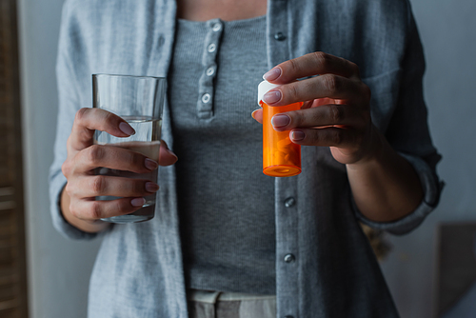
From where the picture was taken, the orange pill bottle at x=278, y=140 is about 40.4 centimetres away.
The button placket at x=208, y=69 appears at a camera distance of 52.5 centimetres.
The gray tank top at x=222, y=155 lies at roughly 53.9 centimetres from the camera.
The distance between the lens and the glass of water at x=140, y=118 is 45.9 centimetres.
